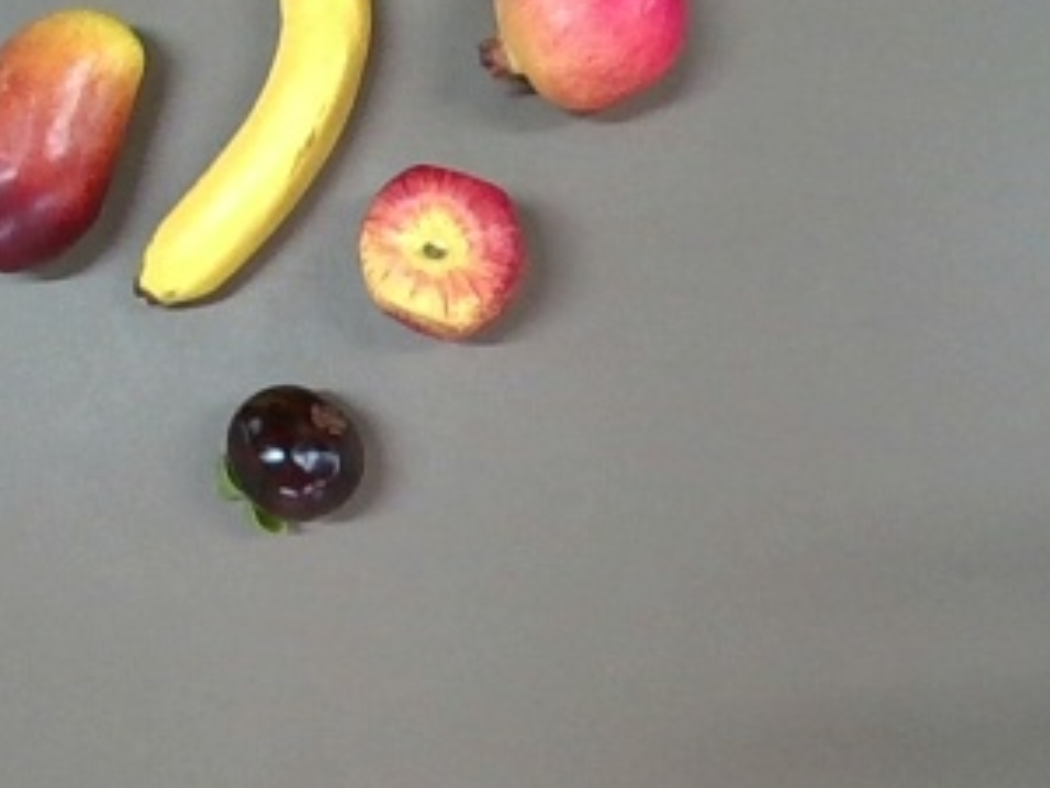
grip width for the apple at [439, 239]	6.8 cm.
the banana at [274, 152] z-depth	58.1 cm.
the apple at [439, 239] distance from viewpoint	55.9 cm.
